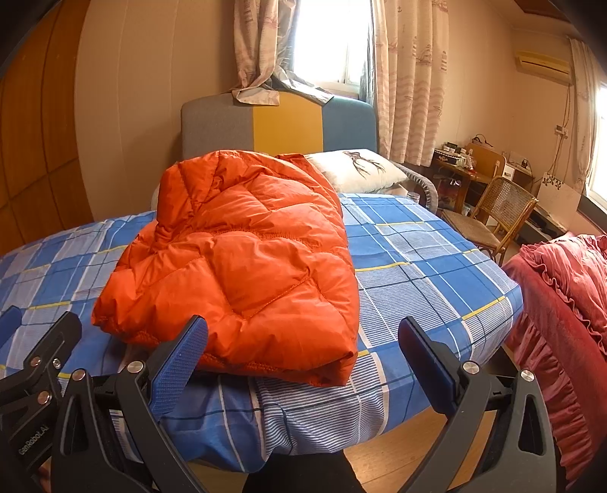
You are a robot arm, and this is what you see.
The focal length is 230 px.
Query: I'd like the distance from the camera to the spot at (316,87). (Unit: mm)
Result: Approximately 1125 millimeters.
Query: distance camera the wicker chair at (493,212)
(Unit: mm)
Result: 1046 millimeters, roughly.
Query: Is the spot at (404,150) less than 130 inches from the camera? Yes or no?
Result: Yes
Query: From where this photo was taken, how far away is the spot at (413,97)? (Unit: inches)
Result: 47 inches or so.
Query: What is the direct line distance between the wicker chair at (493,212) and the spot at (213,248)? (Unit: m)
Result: They're about 1.49 meters apart.
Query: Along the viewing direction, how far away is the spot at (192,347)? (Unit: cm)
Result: The camera is 9 centimeters from the spot at (192,347).
